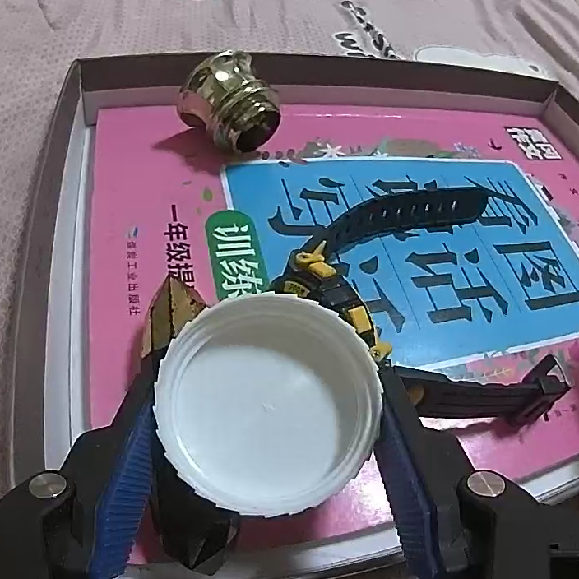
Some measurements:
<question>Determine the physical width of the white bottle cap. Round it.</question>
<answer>around 0.05 metres</answer>
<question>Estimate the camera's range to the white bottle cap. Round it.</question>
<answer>around 0.11 metres</answer>
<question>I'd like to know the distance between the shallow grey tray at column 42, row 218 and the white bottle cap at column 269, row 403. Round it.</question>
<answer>around 0.11 metres</answer>
